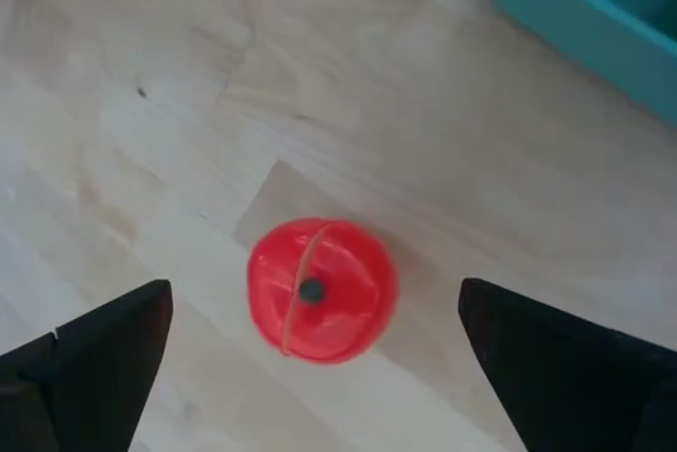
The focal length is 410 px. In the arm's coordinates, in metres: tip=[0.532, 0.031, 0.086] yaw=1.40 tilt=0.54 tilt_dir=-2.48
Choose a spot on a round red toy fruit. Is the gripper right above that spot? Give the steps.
Round red toy fruit: pixel (322, 274)
Spot straight below the gripper: (347, 287)
Gap right in the picture ≈ -0.008 m
Gap up in the picture ≈ 0.005 m
Picture right, in the arm's axes = (cos(yaw), sin(yaw)) = (cos(1.40), sin(1.40)) = (0.170, 0.985)
Picture up, in the arm's axes = (-sin(yaw), cos(yaw)) = (-0.985, 0.170)
Move = gap right * picture right + gap up * picture up = -0.008 * (0.170, 0.985) + 0.005 * (-0.985, 0.170) = (-0.006, -0.007) m
New position = tip + move = (0.532, 0.031) + (-0.006, -0.007) = (0.526, 0.024) m
Distance to move = sqrt((-0.006)^2 + (-0.007)^2) = 0.009 m
Lined up (within 0.02 m)? 0.009 < 0.02, so yes
